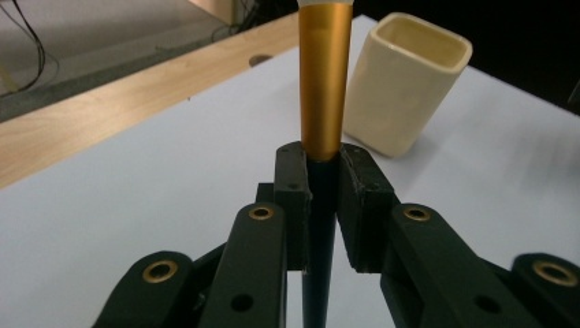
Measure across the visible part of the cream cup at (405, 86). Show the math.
True span ≈ 8.0 cm
Edge pixels: (358, 59), (438, 105)
Apparent span = √((438 − 358)² + (105 − 59)²) = 92 px
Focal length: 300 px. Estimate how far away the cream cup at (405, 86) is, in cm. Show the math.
Distance from the camera = focal length × true span ÷ apparent span = 300 × 8.0 ÷ 92 = 26.1 cm
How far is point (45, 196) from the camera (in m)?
0.230
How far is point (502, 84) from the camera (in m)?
0.463
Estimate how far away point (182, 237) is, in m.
0.227
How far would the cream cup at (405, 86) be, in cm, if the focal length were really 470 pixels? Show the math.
Distance from the camera = focal length × true span ÷ apparent span = 470 × 8.0 ÷ 92 = 40.9 cm
